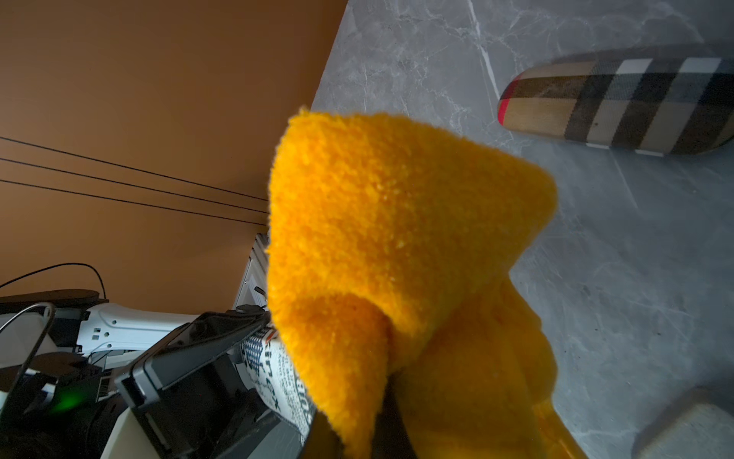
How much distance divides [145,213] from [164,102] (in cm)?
24.2

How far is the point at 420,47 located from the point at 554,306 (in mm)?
386

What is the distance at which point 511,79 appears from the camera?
0.302m

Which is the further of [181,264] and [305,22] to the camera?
[181,264]

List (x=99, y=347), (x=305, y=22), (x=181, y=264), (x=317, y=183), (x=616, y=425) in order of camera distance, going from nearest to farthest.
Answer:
(x=317, y=183)
(x=616, y=425)
(x=99, y=347)
(x=305, y=22)
(x=181, y=264)

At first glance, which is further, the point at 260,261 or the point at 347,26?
the point at 260,261

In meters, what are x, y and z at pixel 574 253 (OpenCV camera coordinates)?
(0.198, 0.025, 0.236)

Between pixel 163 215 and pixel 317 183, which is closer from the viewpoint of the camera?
pixel 317 183

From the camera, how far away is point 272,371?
0.581 ft

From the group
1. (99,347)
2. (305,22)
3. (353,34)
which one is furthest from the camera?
(305,22)

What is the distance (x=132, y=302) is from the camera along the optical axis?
0.665 metres

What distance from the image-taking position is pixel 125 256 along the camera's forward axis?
24.20 inches

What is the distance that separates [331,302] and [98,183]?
0.716 meters

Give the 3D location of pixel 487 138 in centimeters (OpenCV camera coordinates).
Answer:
(15.6, -9.7, 31.2)

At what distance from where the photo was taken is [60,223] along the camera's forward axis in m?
0.528

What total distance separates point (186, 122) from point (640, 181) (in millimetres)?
730

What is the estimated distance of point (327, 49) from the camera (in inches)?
25.72

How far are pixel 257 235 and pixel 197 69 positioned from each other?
410 mm

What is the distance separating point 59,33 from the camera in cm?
42.7

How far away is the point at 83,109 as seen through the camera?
18.84 inches

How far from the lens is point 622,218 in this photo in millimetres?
217

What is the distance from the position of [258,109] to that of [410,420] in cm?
68.6

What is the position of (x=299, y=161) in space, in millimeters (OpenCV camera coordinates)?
(-14, -14, 60)
